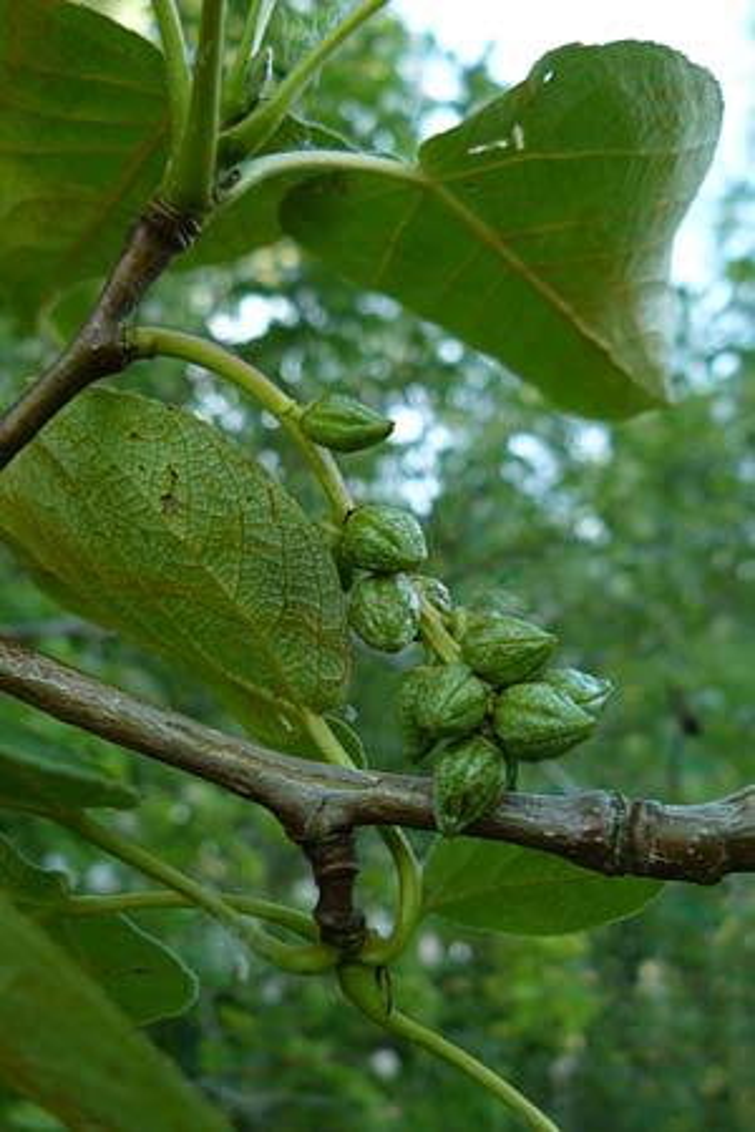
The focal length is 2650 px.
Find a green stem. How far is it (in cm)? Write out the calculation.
Location: (205, 899)
Edges: (61, 816), (328, 969)
Size in pixels = sqrt((328 - 61)**2 + (969 - 816)**2) = 308 px
Actual size ~ 2.9 cm
Depth = focal length * actual size / size in pixels = 2650 * 2.9 / 308 = 25.0 cm
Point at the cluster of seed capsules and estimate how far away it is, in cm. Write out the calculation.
Location: (469, 685)
Edges: (318, 438), (524, 760)
Size in pixels = sqrt((524 - 318)**2 + (760 - 438)**2) = 382 px
Actual size ~ 3.4 cm
Depth = focal length * actual size / size in pixels = 2650 * 3.4 / 382 = 23.6 cm
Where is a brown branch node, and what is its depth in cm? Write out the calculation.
Location: (335, 889)
Edges: (328, 833), (346, 954)
Size in pixels = sqrt((346 - 328)**2 + (954 - 833)**2) = 122 px
Actual size ~ 1.1 cm
Depth = focal length * actual size / size in pixels = 2650 * 1.1 / 122 = 23.9 cm
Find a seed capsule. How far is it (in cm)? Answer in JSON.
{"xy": [539, 723], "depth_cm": 23.5}
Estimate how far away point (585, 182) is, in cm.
30.1
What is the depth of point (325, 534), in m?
0.253
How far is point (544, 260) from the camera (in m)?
0.312
